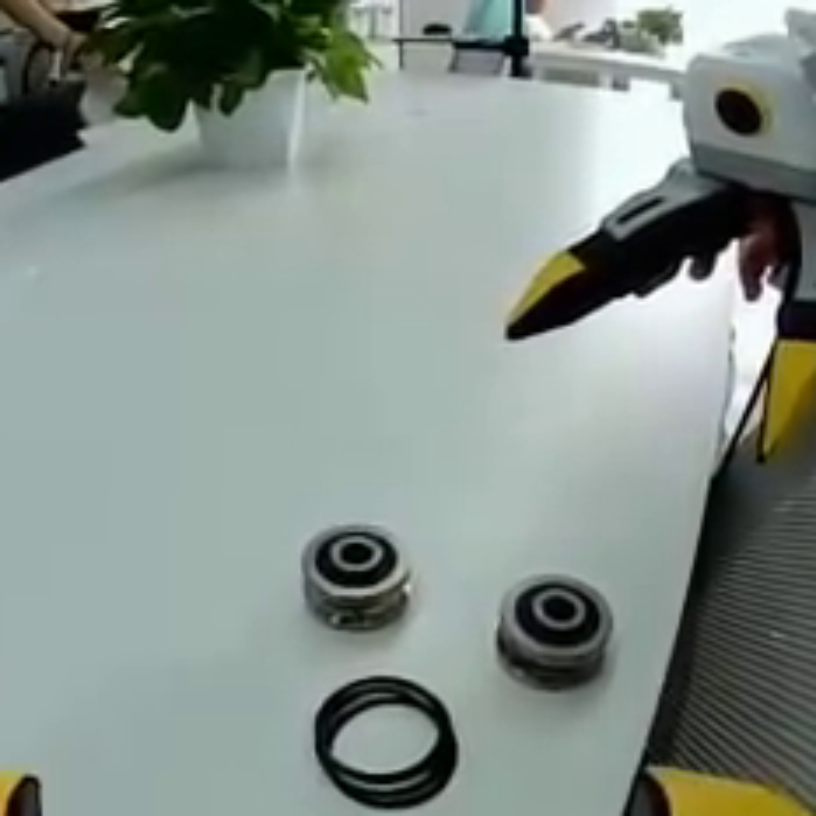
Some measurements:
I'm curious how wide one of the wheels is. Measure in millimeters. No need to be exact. 41mm
